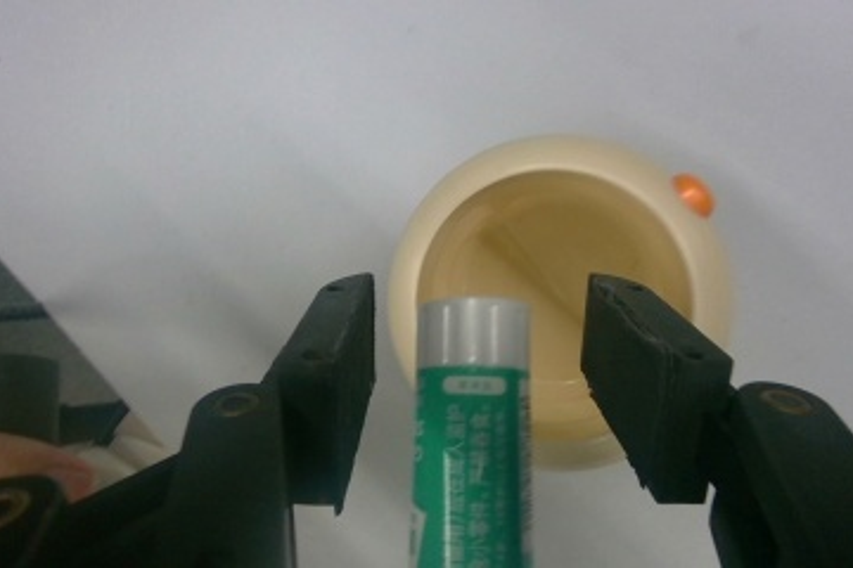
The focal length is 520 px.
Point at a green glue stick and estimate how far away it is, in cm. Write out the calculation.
Position in the image: (472, 412)
Edges: (415, 433), (527, 433)
Apparent size = 527 - 415 = 112 px
Real size: about 1.9 cm
Distance = focal length * real size / apparent size = 520 * 1.9 / 112 = 8.8 cm
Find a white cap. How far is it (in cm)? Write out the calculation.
Position in the image: (472, 327)
Edges: (418, 332), (527, 332)
Apparent size = 527 - 418 = 109 px
Real size: about 2.0 cm
Distance = focal length * real size / apparent size = 520 * 2.0 / 109 = 9.5 cm
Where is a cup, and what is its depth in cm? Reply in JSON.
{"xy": [529, 211], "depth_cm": 24.2}
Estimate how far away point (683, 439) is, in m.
0.07
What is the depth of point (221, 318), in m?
0.28
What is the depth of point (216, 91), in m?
0.29
